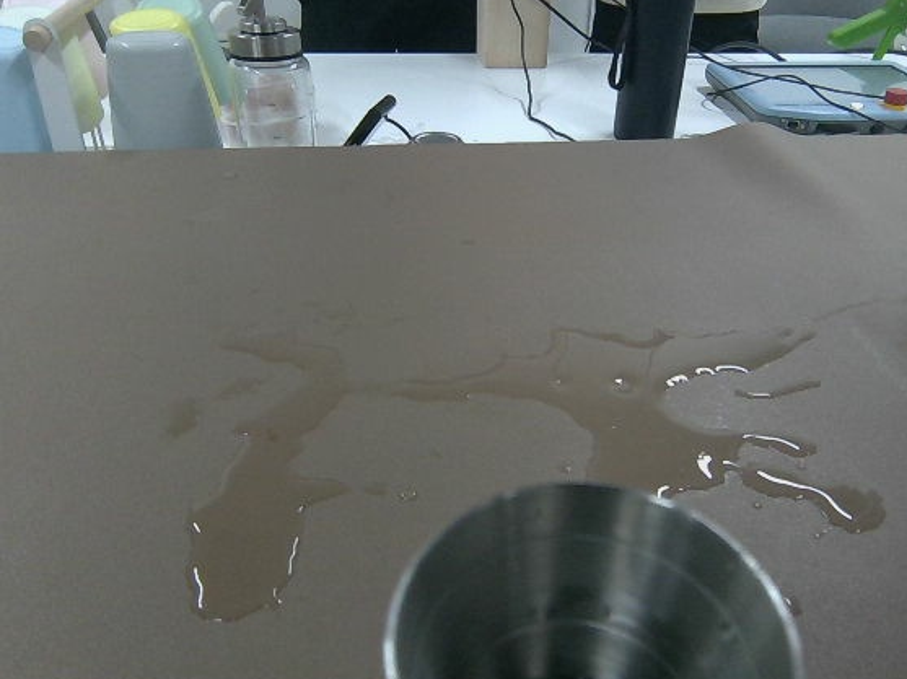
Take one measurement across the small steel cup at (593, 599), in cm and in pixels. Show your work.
Actual span ≈ 4.7 cm
Edges: (393, 599), (782, 599)
Apparent span = 782 − 393 = 389 px
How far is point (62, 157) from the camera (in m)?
0.489
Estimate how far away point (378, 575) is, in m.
0.232
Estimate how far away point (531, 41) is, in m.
1.103
